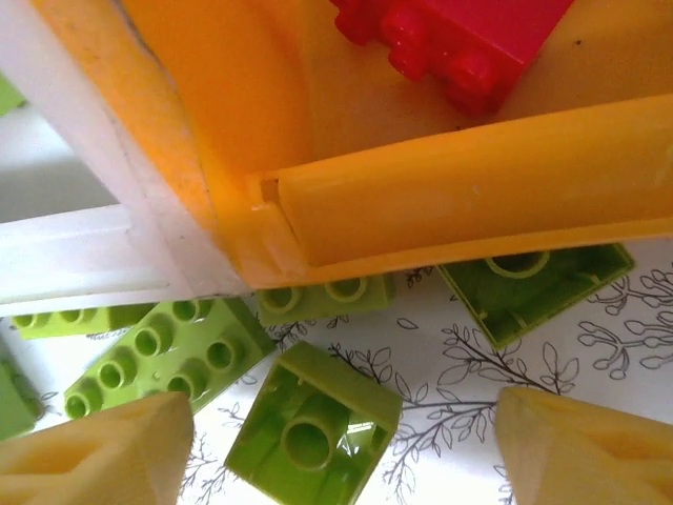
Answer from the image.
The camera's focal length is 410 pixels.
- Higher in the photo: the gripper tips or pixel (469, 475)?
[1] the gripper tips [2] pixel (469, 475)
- 1
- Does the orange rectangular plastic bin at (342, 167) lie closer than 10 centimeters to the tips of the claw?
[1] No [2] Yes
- 2
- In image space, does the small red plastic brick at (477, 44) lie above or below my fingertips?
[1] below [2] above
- 2
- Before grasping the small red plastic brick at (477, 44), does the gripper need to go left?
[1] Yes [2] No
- 2
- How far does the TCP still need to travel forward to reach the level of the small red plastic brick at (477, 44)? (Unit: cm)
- 1.2 centimeters
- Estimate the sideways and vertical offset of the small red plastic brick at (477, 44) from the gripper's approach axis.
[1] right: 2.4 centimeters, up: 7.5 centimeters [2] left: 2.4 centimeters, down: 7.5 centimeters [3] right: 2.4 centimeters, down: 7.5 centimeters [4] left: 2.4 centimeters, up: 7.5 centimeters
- 1
